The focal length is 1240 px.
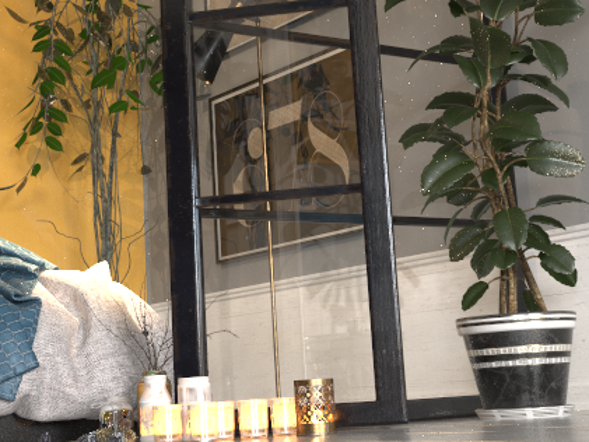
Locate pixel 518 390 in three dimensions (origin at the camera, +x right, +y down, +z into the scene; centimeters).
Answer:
(64, 48, 360)

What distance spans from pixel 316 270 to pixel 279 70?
0.59m

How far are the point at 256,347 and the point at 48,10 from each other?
9.47ft

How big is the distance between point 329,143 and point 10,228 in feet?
9.85

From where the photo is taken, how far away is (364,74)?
11.5 ft

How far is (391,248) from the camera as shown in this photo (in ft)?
11.3

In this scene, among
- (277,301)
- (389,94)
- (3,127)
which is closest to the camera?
(277,301)

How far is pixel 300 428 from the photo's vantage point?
324 centimetres

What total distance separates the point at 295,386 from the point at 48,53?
9.71ft

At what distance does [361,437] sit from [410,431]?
9.0 inches

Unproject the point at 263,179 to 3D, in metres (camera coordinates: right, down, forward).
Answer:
(-0.09, -0.12, 3.54)

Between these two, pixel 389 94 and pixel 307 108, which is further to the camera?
pixel 389 94

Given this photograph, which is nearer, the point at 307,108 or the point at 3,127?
the point at 307,108

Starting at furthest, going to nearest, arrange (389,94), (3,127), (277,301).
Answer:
(3,127), (389,94), (277,301)

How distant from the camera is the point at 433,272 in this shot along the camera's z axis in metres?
4.12

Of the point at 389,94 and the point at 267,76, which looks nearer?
the point at 267,76

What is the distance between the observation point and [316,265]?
3.49m

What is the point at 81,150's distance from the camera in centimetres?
640

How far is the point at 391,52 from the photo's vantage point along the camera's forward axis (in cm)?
414

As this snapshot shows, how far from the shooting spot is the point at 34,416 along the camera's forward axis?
3665 millimetres

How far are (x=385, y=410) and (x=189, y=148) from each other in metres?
0.92

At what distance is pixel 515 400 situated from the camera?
3.60 m

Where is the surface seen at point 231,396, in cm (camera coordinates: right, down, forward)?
(-17, 48, 348)
